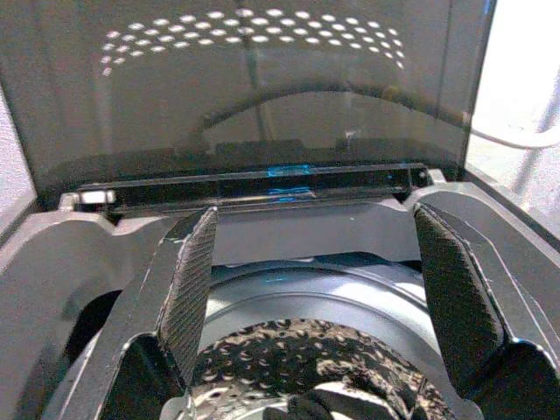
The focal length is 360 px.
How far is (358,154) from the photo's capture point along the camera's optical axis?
0.38m

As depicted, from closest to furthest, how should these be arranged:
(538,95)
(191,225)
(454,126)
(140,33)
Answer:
(191,225) < (140,33) < (454,126) < (538,95)

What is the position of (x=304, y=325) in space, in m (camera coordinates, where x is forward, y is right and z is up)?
(0.514, 0.037, -0.166)

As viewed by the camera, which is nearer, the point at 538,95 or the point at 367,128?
the point at 367,128

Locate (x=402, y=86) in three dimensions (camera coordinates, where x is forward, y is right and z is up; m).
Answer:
(0.344, 0.121, 0.121)

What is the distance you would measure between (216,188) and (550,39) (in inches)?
21.28

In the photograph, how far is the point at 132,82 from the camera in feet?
1.01

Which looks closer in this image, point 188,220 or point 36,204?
point 188,220

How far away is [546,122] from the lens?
59.3 cm

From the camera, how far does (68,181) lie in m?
0.34

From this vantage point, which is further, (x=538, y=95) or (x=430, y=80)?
(x=538, y=95)

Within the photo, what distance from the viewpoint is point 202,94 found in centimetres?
32.3

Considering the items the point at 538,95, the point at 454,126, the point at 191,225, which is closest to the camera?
the point at 191,225

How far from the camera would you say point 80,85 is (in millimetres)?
301

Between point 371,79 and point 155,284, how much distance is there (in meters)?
0.32

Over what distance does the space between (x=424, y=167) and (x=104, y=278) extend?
33.7 cm

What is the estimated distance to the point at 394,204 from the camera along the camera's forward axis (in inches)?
14.54

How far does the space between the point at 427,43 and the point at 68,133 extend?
33.7 cm

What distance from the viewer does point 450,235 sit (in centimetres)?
8.5

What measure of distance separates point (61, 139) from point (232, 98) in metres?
0.16

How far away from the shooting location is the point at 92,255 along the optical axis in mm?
317

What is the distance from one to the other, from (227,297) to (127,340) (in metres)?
0.38

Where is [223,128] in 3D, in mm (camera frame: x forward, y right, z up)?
(343, -54, 79)
